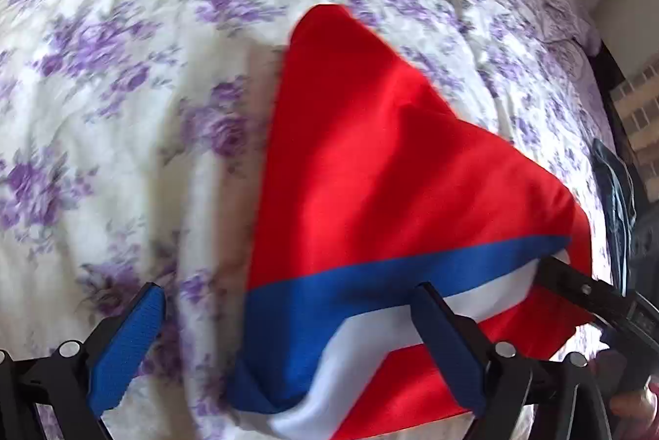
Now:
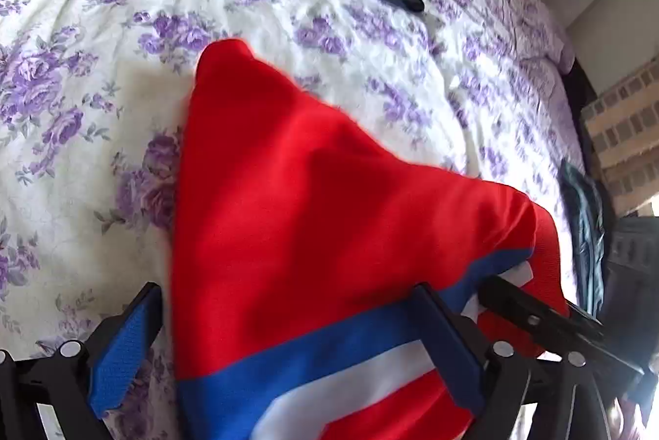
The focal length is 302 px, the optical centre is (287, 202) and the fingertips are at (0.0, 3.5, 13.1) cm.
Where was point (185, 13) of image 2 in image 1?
out of view
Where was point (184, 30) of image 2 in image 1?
[235, 5]
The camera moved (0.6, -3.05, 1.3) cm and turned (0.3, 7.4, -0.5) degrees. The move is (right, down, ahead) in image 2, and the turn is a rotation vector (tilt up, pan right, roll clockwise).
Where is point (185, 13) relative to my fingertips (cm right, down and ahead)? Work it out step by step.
Same point in image 1: out of view, so can't triangulate
Estimated depth ≈ 15.7 cm
Right of the camera ≈ -6.5 cm
Down from the camera ≈ -12.0 cm
From the fingertips = (right, down, depth) − fingertips = (-6.5, -12.0, 15.7) − (0.0, 3.5, 13.1) = (-6.5, -15.5, 2.6) cm
Would closing now pinch that exact spot? no
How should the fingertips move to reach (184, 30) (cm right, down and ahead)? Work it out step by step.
Same point in image 1: (235, 5)
Lens distortion: too large to triangulate
Estimated depth ≈ 15.2 cm
Right of the camera ≈ -6.2 cm
Down from the camera ≈ -10.3 cm
From the fingertips = (right, down, depth) − fingertips = (-6.2, -10.3, 15.2) − (0.0, 3.5, 13.1) = (-6.2, -13.8, 2.1) cm
Would closing now pinch that exact spot? no
